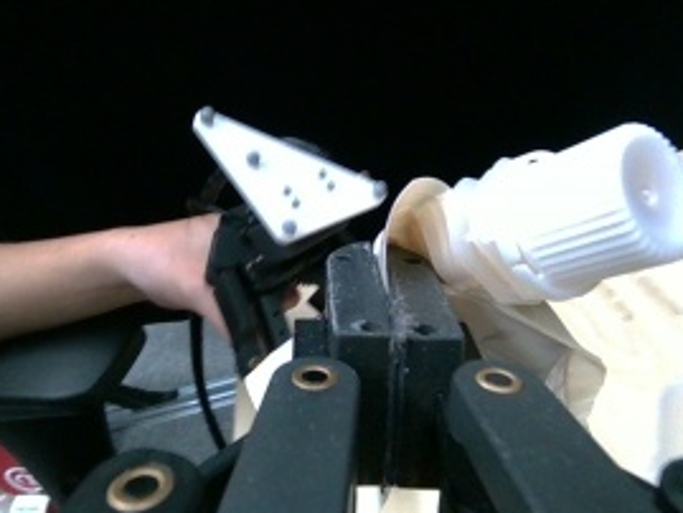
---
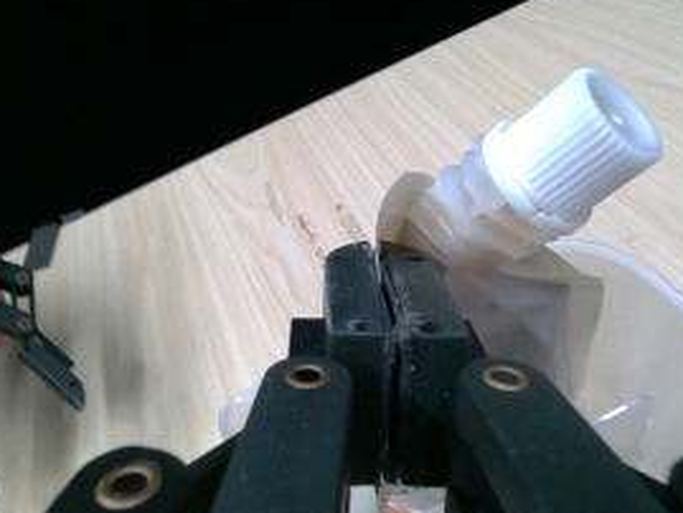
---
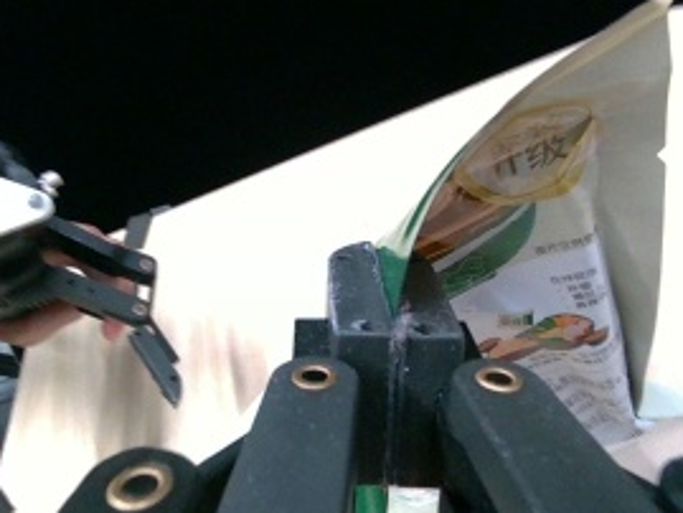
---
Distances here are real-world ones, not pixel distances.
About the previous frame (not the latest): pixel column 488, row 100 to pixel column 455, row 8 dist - 0.669 m.
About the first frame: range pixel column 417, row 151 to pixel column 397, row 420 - 0.951 m.
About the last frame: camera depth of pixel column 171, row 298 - 0.388 m.
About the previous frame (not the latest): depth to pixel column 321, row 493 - 0.053 m.
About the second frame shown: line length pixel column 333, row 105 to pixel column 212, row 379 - 0.229 m.
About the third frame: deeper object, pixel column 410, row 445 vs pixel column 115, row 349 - Pixel column 115, row 349.
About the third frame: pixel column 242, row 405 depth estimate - 0.307 m.
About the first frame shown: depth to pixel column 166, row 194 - 1.071 m.
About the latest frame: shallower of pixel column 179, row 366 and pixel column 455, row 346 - Pixel column 455, row 346.
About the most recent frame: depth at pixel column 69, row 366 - 0.366 m.
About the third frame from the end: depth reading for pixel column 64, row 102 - 0.976 m.
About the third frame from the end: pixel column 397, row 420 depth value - 0.080 m.
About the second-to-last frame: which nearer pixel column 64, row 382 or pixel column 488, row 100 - Pixel column 64, row 382.
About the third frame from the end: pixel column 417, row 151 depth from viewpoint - 0.998 m.
